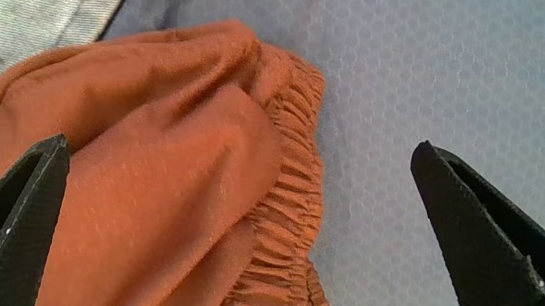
Find the depth of the spot at pixel column 461, row 228. Answer in cm. Just the number.
9.6
Depth estimate for the spot at pixel column 216, row 220, please. Answer in cm. Just the number.
18.8
Does the camera see the spot at pixel column 204, row 132 from a shorter distance than the spot at pixel column 396, row 9?
yes
Which has the lower depth value, the spot at pixel column 368, row 203 or the spot at pixel column 469, row 297?
spot at pixel column 469, row 297
How far apart are the spot at pixel column 368, row 203 and the spot at pixel column 461, row 228 in real space, point to point? Answer in cm. Just the number.
14.6
Quick one: depth of the spot at pixel column 399, row 298? Answer in cm. Just the number.
25.0
From the spot at pixel column 204, row 132, how far is the spot at pixel column 396, row 9? Answer in cm. Just the number.
12.7
